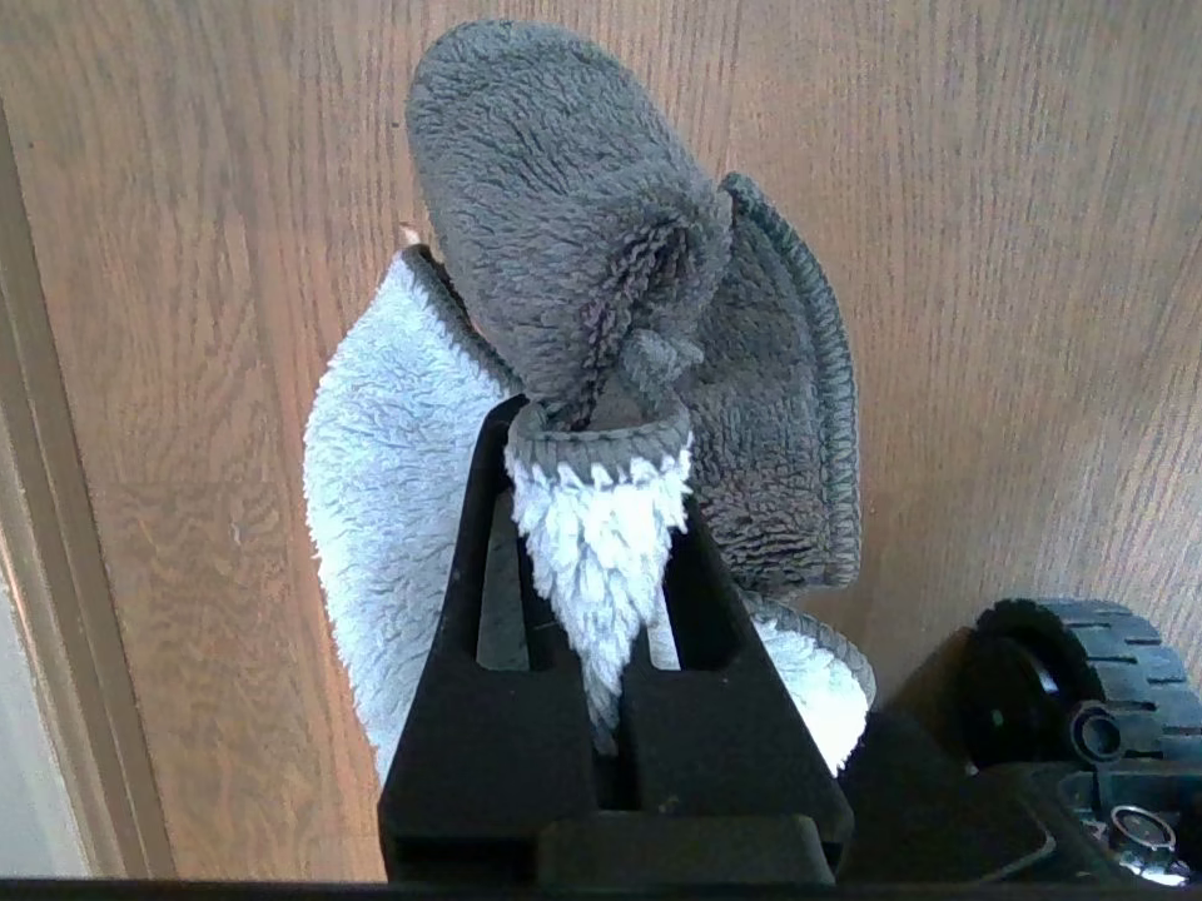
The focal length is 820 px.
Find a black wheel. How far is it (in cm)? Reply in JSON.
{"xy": [1107, 715], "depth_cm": 38.8}
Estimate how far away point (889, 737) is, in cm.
48.5
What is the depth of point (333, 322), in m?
0.458
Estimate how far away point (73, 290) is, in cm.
44.7
